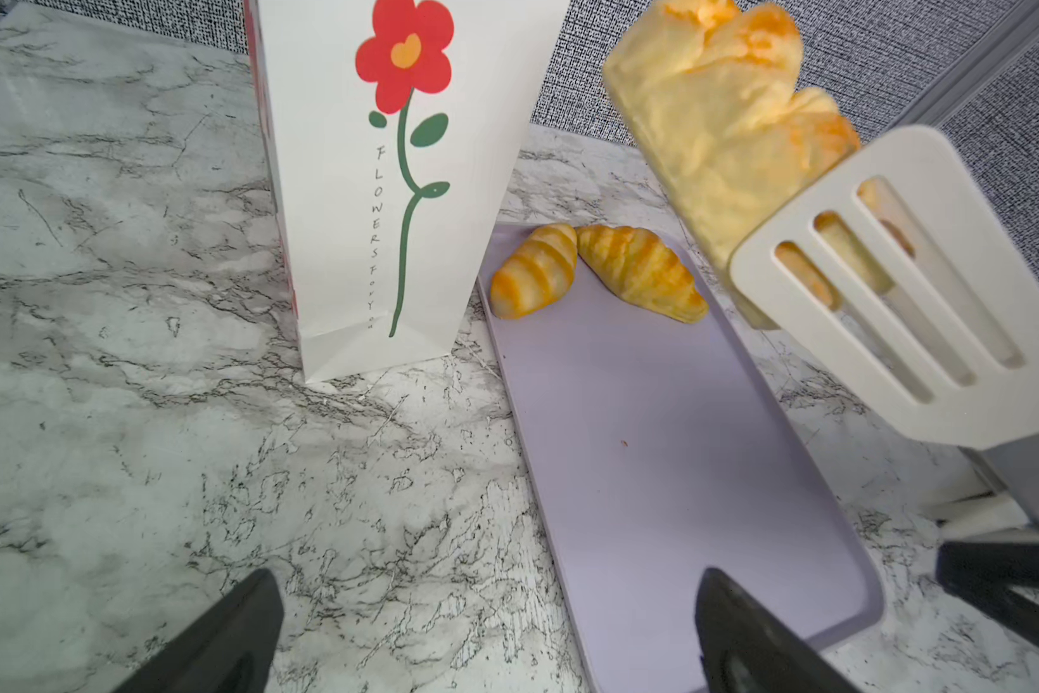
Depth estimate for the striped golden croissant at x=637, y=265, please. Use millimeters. 403 mm.
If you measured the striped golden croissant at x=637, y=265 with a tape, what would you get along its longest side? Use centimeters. 13.6 cm.
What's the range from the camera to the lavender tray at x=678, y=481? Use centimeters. 33.9 cm.
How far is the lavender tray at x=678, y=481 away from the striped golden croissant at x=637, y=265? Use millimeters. 184 mm.
